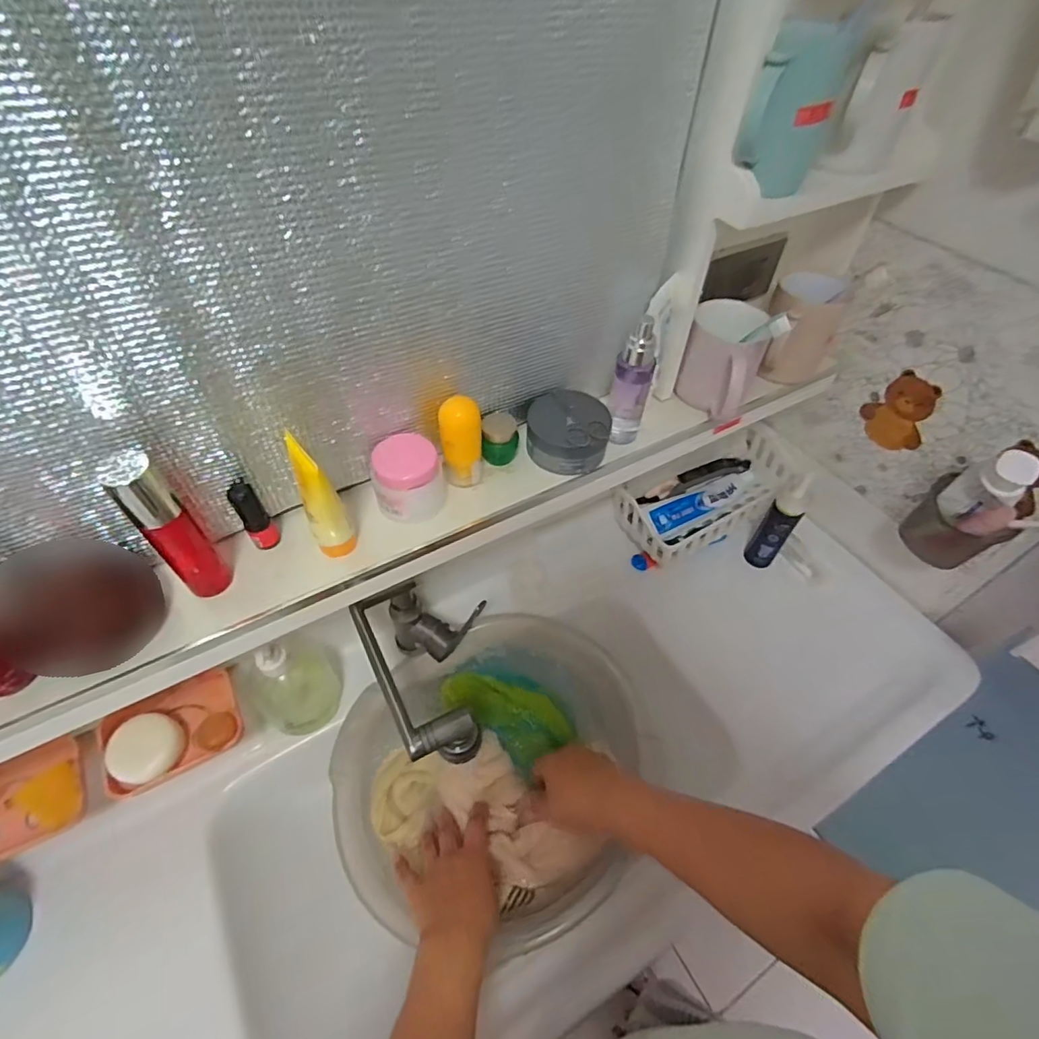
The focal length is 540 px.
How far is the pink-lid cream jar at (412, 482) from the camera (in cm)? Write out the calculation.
Endpoints: (408, 432), (408, 521)
Actual size ≈ 7.9 cm
Apparent size = 521 - 432 = 89 px
Distance from the camera = focal length × actual size / apparent size = 540 × 7.9 / 89 = 47.9 cm
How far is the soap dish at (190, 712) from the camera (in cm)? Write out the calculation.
Endpoints: (102, 763), (239, 703)
Actual size ≈ 14.9 cm
Apparent size = √((239 - 102)² + (763 - 703)²) = 150 px
Distance from the camera = focal length × actual size / apparent size = 540 × 14.9 / 150 = 53.6 cm
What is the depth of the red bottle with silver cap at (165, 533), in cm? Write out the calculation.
Endpoints: (115, 458), (218, 595)
Actual size ≈ 12.8 cm
Apparent size = √((218 - 115)² + (595 - 458)²) = 171 px
Distance from the camera = focal length × actual size / apparent size = 540 × 12.8 / 171 = 40.4 cm
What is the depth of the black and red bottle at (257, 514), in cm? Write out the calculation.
Endpoints: (231, 483), (274, 547)
Actual size ≈ 6.4 cm
Apparent size = √((274 - 231)² + (547 - 483)²) = 77 px
Distance from the camera = focal length × actual size / apparent size = 540 × 6.4 / 77 = 44.9 cm
